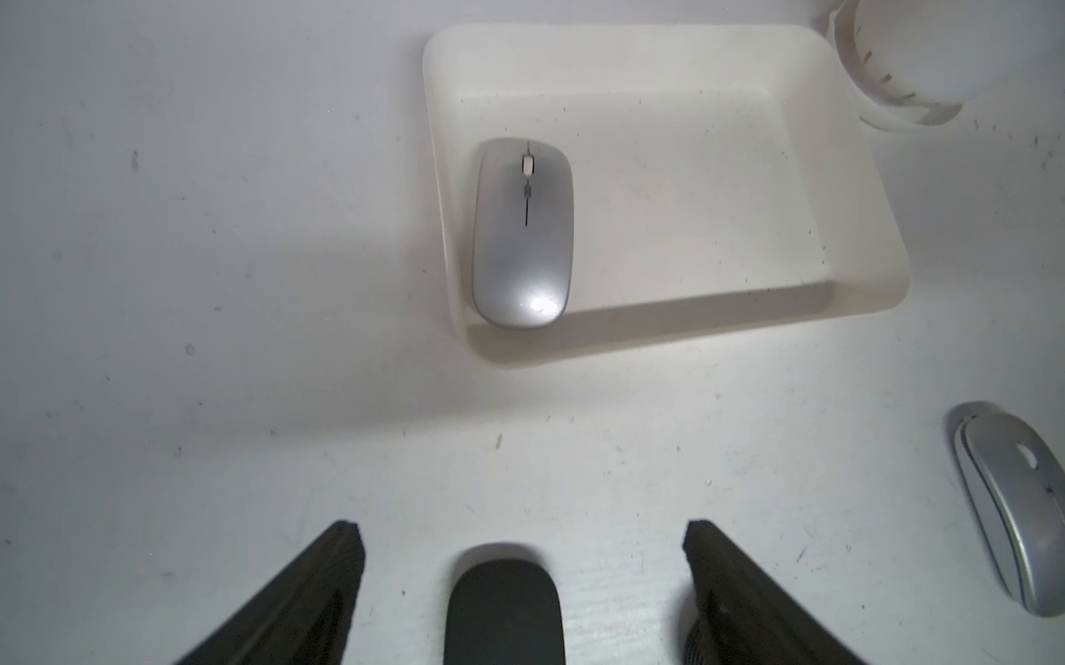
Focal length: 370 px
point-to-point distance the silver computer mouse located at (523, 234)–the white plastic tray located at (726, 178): 163 millimeters.
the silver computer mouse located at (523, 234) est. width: 56 millimeters.
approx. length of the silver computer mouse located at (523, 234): 109 millimeters.
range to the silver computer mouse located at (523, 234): 208 millimeters.
